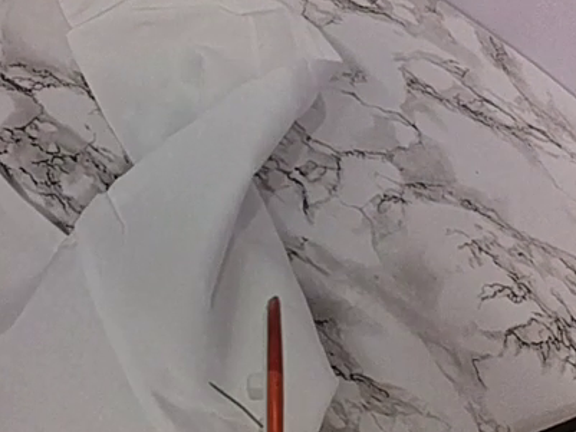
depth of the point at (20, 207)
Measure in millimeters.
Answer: The point at (20, 207) sits about 227 millimeters away.
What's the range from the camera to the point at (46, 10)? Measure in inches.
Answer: About 11.8 inches.
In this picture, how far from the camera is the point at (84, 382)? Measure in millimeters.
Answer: Depth: 192 millimeters.
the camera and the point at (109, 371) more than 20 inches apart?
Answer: no
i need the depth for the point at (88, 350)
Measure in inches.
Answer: 7.9 inches or so.
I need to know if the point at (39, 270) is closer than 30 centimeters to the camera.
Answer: yes
